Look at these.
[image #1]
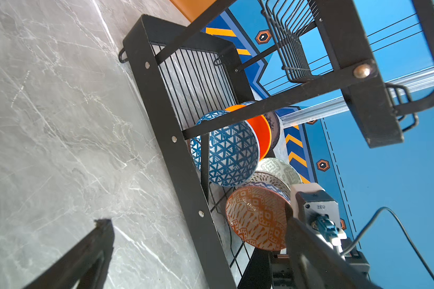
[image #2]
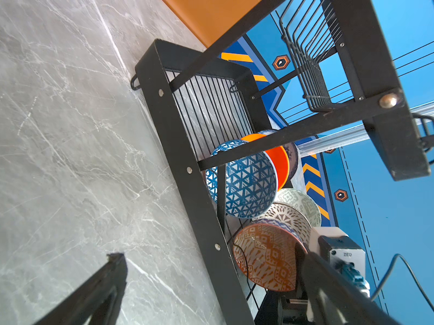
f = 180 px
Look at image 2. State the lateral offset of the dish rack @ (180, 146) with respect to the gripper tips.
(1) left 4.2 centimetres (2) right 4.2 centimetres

(1)

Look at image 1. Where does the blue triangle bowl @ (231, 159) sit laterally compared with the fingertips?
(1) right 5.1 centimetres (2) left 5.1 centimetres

(1)

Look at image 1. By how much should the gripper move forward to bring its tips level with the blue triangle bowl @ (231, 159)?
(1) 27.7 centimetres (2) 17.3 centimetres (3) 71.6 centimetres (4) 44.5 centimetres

(2)

